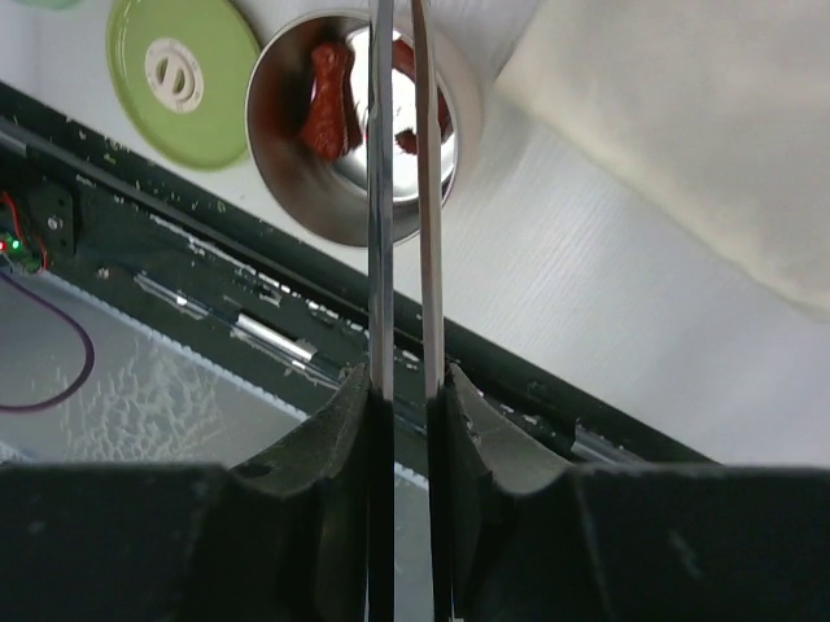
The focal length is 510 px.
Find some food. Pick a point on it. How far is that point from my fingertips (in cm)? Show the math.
Where the fingertips would meet: at (408, 370), depth ≈ 14.9 cm
Food: at (330, 132), depth ≈ 28.8 cm
Ahead = object depth − fingertip depth = 28.8 − 14.9 = 13.9 cm
Right of the fingertips ≈ -4.7 cm
Down from the fingertips ≈ -12.0 cm
Distance = √(ahead² + right² + down²) = √(13.9² + (-4.7)² + (-12.0)²) = 19.0 cm
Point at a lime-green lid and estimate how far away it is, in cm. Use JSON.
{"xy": [179, 55], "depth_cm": 31.0}
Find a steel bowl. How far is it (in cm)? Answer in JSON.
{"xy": [320, 193], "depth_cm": 29.9}
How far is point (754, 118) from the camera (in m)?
0.233
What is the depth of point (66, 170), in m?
0.402
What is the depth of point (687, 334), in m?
0.311
